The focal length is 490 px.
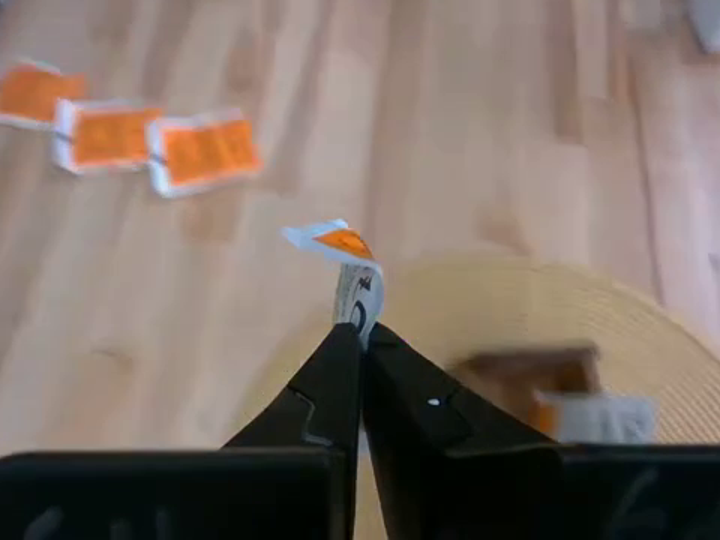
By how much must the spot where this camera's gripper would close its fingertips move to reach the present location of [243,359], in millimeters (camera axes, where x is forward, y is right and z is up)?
(218, -81, -43)

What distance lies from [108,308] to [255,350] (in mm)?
111

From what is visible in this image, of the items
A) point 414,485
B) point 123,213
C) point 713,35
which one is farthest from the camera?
point 713,35

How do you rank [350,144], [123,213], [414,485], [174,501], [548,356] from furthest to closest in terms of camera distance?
[350,144] → [123,213] → [548,356] → [414,485] → [174,501]

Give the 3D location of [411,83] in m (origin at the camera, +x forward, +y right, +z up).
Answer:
(0.422, 0.044, 0.161)

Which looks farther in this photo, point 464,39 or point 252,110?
point 464,39

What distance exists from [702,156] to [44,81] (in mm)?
554

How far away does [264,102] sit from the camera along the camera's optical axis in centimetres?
40.6

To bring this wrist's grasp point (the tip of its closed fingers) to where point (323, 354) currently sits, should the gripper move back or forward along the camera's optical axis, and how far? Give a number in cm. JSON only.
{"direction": "back", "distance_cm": 2.3}

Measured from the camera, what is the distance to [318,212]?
37.1 centimetres

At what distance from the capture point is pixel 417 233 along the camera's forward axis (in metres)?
0.370

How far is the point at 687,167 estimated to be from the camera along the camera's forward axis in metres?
0.406

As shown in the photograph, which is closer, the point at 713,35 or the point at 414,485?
the point at 414,485

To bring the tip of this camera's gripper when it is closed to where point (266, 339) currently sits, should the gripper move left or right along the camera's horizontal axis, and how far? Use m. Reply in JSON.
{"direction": "left", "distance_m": 0.067}

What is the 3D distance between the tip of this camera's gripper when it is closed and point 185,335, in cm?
25.5

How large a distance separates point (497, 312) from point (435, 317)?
0.143 ft

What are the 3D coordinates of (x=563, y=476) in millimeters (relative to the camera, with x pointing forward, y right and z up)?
(36, 14, -15)

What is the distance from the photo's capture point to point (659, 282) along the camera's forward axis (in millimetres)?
367

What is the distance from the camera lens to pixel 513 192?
1.272 feet

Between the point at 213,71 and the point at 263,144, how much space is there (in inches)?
3.58

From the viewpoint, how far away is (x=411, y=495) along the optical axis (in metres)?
0.070

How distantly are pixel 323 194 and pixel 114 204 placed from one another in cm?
16.3

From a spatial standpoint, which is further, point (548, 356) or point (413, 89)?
point (413, 89)

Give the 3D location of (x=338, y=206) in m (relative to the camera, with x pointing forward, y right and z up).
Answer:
(0.374, -0.017, 0.049)

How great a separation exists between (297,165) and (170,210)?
10.5 centimetres

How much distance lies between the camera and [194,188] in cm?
37.2

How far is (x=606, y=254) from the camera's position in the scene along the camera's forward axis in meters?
0.373
